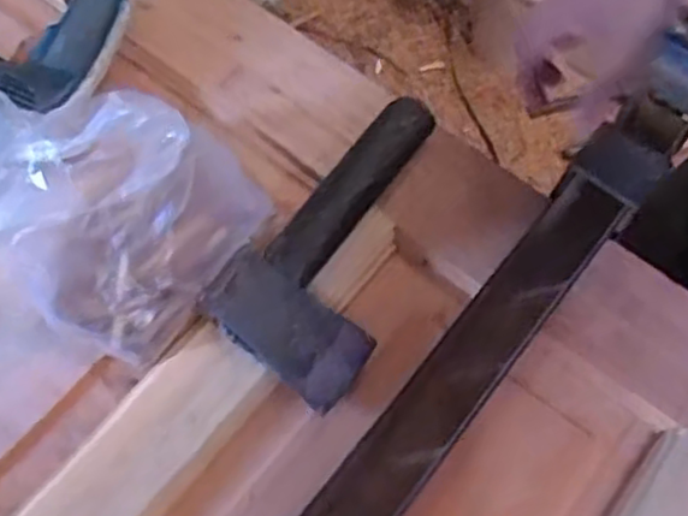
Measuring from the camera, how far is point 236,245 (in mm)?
587

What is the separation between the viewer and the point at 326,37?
6.401 ft

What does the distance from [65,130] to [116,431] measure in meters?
0.197

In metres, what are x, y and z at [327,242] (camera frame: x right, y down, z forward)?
(-0.012, -0.010, 0.593)

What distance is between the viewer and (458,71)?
6.323ft

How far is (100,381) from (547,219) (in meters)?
0.343

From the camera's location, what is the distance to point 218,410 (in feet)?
1.804

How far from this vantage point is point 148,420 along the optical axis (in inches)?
21.46

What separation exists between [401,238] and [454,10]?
1.511m

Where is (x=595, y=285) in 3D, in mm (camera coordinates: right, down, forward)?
(188, 22, 627)

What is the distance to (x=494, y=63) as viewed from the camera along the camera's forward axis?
1.951 m

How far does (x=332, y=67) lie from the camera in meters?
0.696

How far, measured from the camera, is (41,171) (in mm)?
478

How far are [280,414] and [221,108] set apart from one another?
26.0 cm

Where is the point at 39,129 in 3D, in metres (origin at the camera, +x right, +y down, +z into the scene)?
(-0.185, -0.077, 0.501)

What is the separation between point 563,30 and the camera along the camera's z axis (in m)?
0.600

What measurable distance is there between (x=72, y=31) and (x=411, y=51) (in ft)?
4.516

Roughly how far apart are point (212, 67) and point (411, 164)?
0.187 m
